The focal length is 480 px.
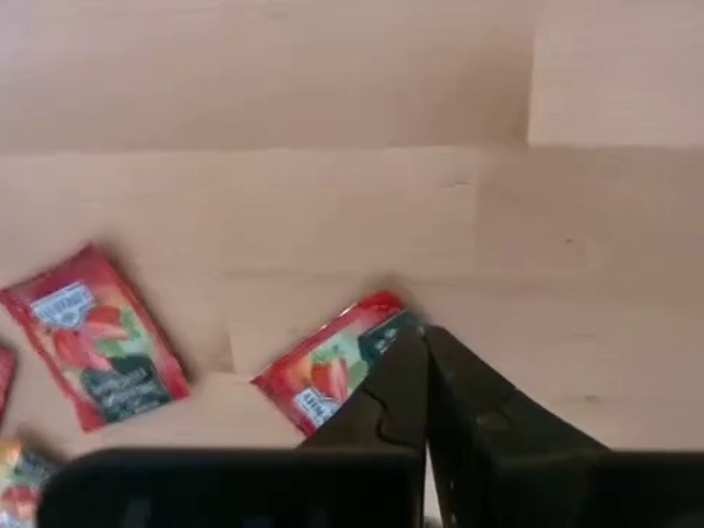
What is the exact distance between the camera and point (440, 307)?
17.8 centimetres

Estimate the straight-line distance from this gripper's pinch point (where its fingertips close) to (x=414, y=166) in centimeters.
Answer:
7.5

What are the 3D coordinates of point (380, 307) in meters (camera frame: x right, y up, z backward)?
(0.011, -0.016, -0.181)

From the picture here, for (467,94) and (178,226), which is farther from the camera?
(178,226)

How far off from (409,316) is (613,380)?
8.0 cm

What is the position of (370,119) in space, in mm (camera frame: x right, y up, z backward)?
(6, 49, -161)

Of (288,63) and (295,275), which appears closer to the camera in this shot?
(288,63)

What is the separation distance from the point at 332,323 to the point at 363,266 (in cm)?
2.7

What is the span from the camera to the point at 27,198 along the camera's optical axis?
20.1 cm

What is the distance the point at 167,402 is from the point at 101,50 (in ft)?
0.473

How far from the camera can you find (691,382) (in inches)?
6.51

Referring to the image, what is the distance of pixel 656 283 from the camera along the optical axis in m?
0.157

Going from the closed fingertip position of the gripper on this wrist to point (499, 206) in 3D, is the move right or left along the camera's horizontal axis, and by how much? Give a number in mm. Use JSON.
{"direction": "right", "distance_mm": 33}

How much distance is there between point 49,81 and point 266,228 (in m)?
0.096

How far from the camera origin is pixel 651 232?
152 mm

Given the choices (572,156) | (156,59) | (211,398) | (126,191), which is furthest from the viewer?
(211,398)

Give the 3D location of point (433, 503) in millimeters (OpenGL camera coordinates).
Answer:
(36, -105, -207)

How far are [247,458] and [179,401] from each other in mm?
204

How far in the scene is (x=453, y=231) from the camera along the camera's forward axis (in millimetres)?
167

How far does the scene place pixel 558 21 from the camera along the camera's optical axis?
0.454 ft

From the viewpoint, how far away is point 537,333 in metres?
0.172

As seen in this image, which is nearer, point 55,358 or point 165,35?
point 165,35

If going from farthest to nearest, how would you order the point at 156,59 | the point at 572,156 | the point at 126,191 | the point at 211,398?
the point at 211,398 → the point at 126,191 → the point at 156,59 → the point at 572,156

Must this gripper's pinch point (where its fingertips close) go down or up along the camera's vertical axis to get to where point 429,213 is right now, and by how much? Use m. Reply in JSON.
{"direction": "up", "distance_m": 0.036}

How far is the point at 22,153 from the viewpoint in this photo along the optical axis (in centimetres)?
19.5

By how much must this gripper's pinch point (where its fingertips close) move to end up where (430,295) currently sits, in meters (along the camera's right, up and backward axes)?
(0.012, 0.006, -0.069)

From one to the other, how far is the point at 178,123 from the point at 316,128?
0.052 metres
